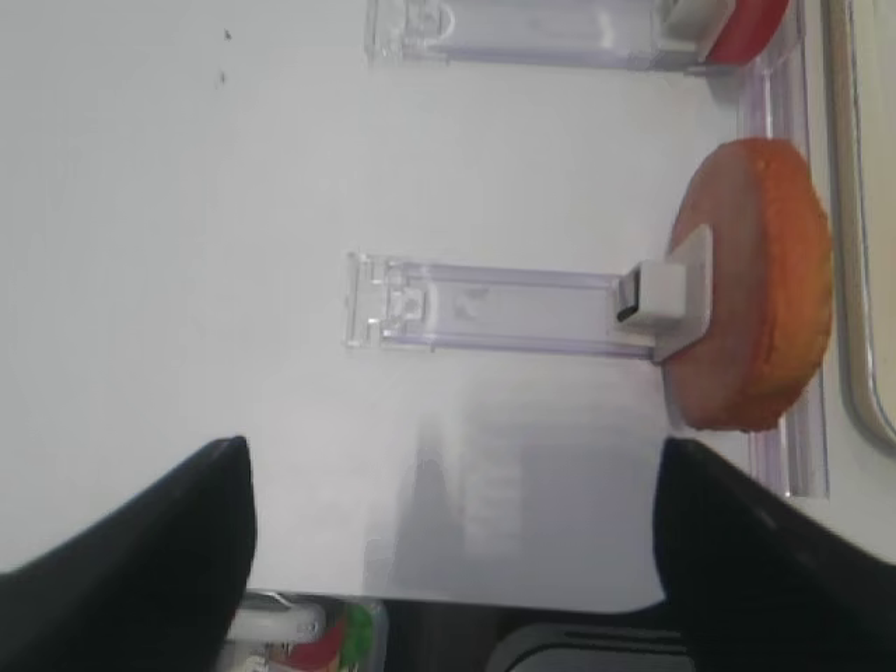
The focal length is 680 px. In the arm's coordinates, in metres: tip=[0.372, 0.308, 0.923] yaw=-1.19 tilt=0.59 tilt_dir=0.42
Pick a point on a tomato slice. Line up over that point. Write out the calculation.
Tomato slice: pixel (749, 21)
Going straight down, the gripper lands at: (458, 459)
Offset right in the image ≈ 0.114 m
Offset up in the image ≈ 0.164 m
Image right, in the arm's axes = (cos(yaw), sin(yaw)) = (cos(-1.19), sin(-1.19)) = (0.372, -0.928)
Image up, in the arm's axes = (-sin(yaw), cos(yaw)) = (0.928, 0.372)
Move = offset right × image right + offset up × image up = 0.114 × (0.372, -0.928) + 0.164 × (0.928, 0.372) = (0.195, -0.045) m
Target = tip + move = (0.372, 0.308) + (0.195, -0.045) = (0.567, 0.263) m
Distance to move = √(0.195² + (-0.045)²) = 0.200 m
Lined up to begin with (within 0.02 m)? 0.200 ≥ 0.02, so no
